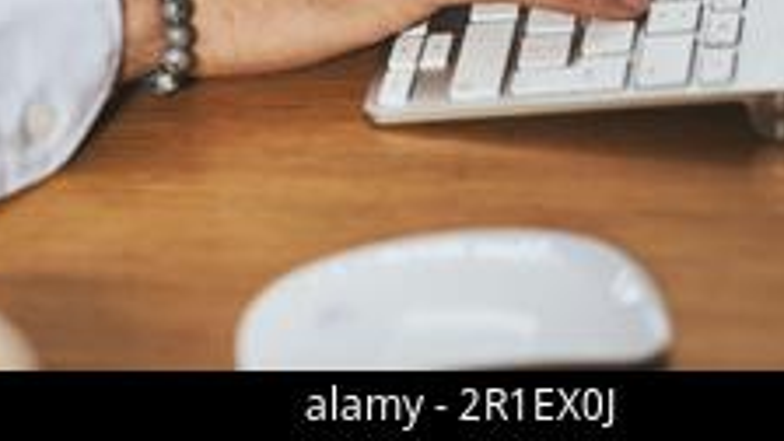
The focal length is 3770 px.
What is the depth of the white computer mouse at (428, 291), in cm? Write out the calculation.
Endpoints: (240, 318), (671, 318)
Physical span ≈ 11.6 cm
Span in pixels = 671 - 240 = 431 px
Distance = focal length · physical span / span in pixels = 3770 · 11.6 / 431 = 101.5 cm
